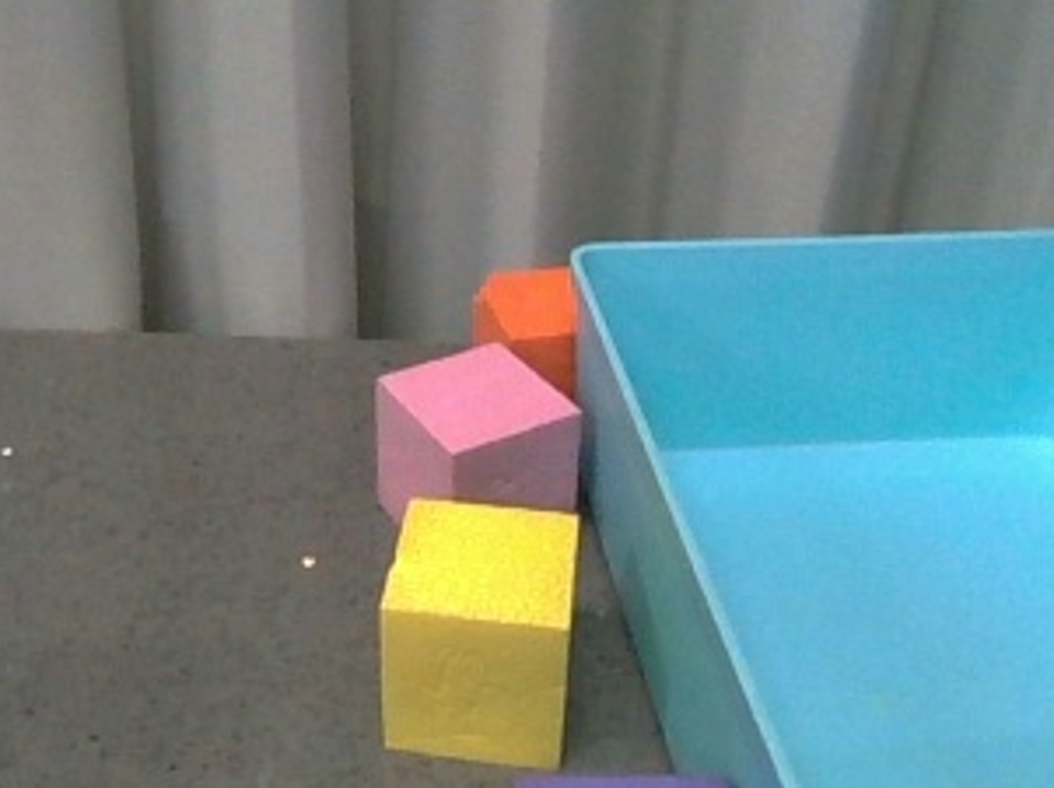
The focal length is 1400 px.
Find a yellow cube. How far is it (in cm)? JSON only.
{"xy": [477, 607], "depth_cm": 42.9}
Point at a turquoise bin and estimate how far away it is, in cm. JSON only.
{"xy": [905, 467], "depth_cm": 59.9}
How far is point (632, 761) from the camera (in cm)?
45.7
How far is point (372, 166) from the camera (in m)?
0.706
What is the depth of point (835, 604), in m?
0.521
